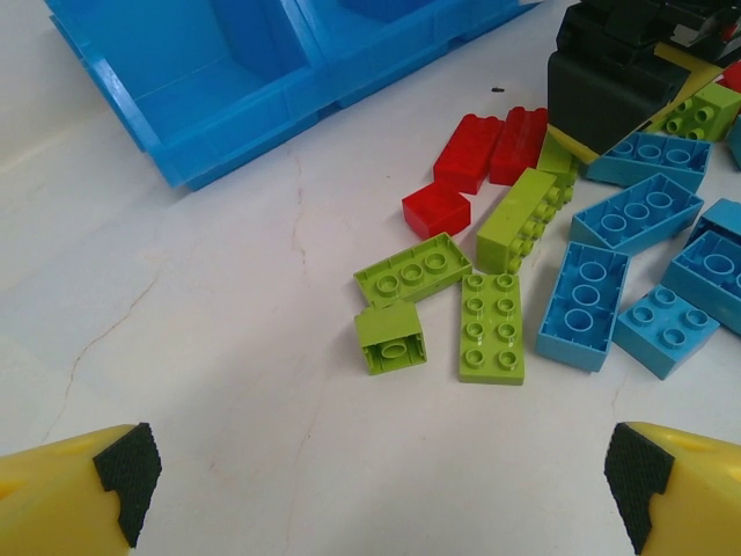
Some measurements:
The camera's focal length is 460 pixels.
> Side of the lime green brick @ (507, 236) with respect to the end effector: left or right?
(A) right (B) left
A
> Say whether the small green brick @ (389, 333) is less than 170 mm from the pincer tips.
(A) Yes (B) No
A
> Tool tip moves 80 mm along its heading. Still short of the lime green brick @ (507, 236) afterwards?
(A) Yes (B) No
A
